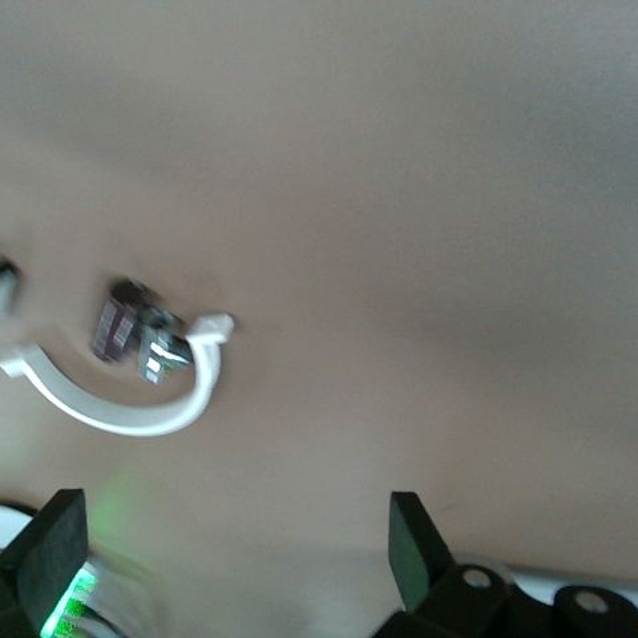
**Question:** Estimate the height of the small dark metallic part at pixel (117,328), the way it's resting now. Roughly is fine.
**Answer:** It stands 1 inch high.

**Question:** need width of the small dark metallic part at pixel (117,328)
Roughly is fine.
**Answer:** Close to 1 inch.

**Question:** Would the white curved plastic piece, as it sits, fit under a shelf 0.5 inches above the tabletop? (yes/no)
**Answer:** no

